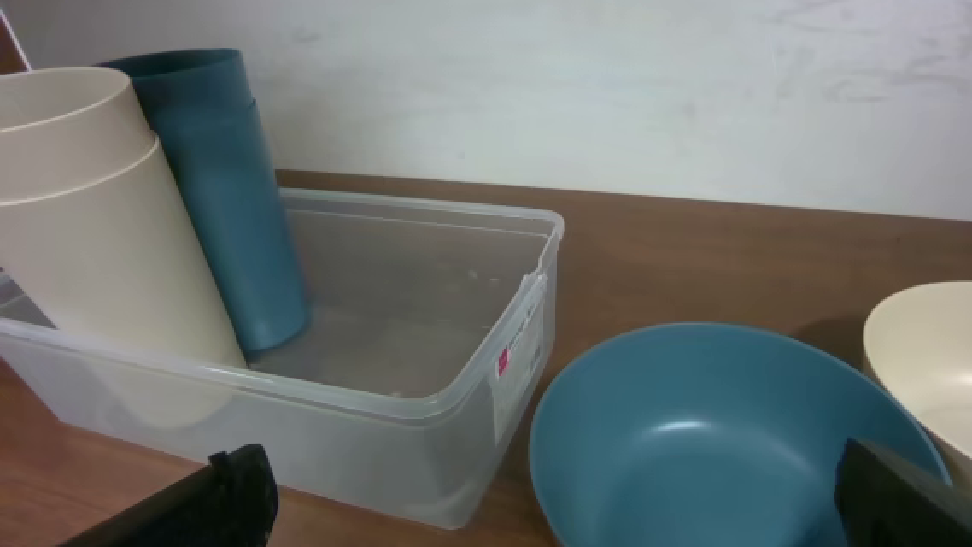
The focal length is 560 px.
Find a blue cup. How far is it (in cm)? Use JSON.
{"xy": [192, 94], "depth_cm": 30.8}
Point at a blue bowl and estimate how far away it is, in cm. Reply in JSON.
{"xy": [696, 421], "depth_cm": 31.1}
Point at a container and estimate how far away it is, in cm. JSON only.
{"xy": [381, 404], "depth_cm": 22.5}
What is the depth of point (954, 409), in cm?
33.4
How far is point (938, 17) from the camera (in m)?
0.461
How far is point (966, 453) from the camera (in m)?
0.222
